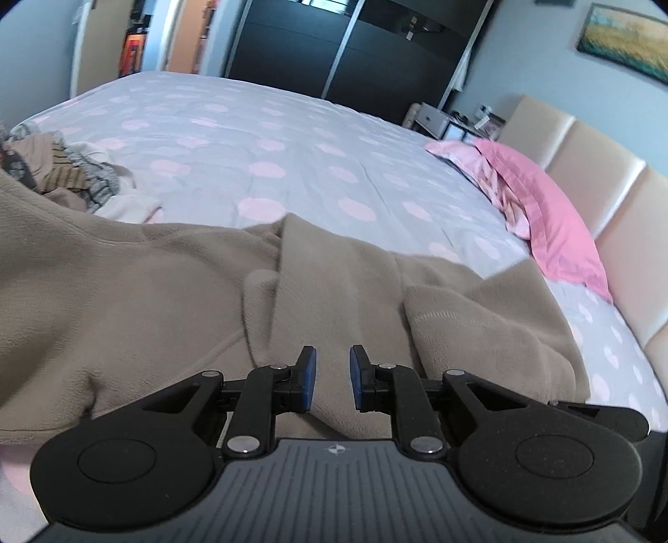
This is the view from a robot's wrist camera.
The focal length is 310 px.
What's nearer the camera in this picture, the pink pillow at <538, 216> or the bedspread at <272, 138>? The bedspread.
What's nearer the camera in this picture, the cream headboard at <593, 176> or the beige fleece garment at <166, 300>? The beige fleece garment.
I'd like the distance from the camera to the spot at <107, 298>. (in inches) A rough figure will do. 8 in.
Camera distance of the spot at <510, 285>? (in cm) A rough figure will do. 33 cm.
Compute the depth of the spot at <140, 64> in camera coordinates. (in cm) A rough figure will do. 227 cm.
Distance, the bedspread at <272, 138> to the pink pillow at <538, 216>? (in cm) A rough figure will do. 79 cm.
